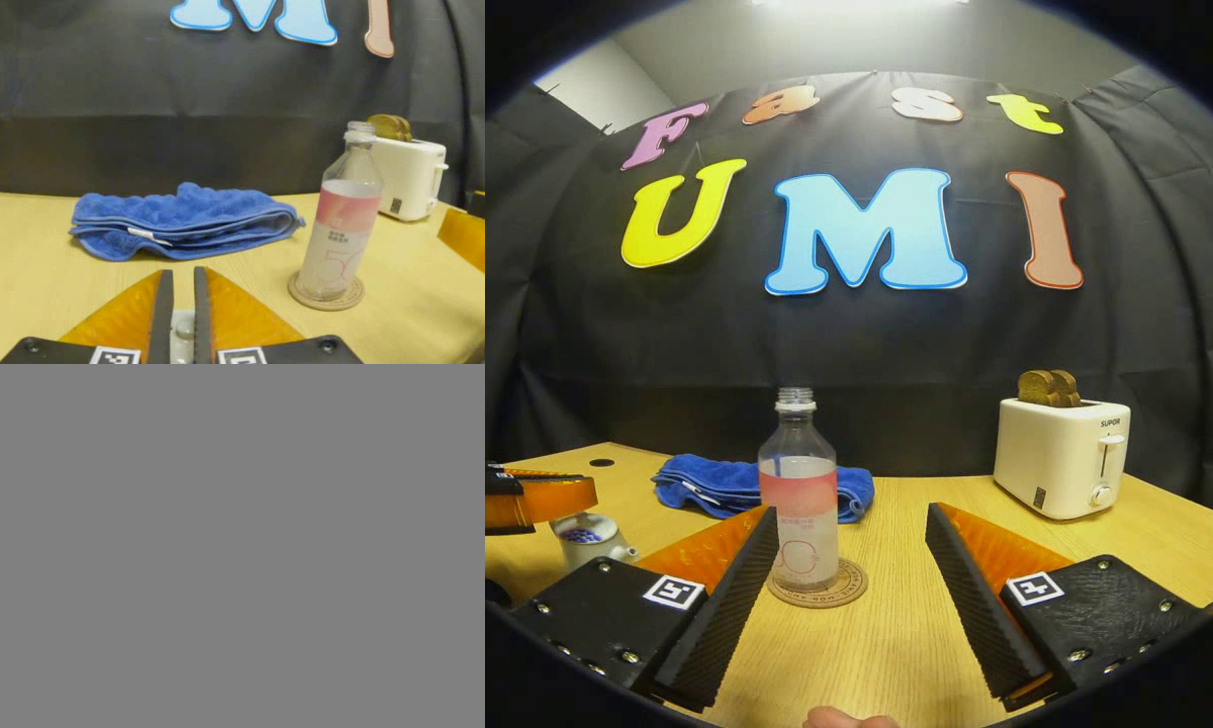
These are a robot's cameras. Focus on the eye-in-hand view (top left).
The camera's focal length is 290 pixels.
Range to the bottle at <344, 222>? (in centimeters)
23.5 centimeters
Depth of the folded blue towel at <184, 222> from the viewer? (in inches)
15.3 inches
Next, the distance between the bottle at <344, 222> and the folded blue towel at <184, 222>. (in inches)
9.0 inches
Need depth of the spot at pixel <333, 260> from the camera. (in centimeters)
25.1 centimeters
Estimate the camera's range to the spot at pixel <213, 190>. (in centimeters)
51.1 centimeters
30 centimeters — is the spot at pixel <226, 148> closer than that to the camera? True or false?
false
